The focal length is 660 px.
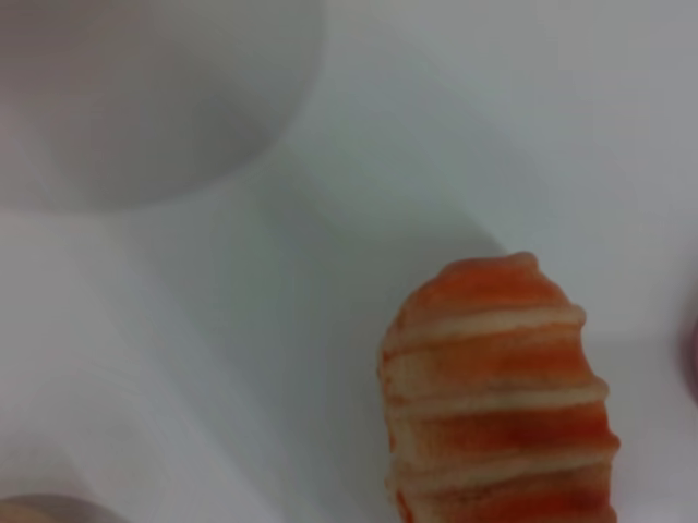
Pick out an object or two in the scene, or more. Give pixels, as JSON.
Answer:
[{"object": "bread", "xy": [496, 404]}]

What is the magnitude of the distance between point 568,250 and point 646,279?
28 millimetres

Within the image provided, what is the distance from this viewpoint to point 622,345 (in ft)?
0.709

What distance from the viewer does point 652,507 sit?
20.9 cm

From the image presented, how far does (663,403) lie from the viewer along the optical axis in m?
0.215

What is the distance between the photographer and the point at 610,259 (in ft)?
0.723

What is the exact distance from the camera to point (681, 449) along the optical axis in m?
0.213

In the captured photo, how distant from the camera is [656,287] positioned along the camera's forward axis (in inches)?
8.68

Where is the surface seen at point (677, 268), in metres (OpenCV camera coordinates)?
(0.107, 0.002, 0.223)

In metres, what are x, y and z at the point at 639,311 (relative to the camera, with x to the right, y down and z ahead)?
(0.093, 0.016, 0.219)

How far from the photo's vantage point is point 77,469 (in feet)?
0.605

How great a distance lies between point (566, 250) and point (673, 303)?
0.130 ft

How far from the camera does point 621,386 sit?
215 millimetres
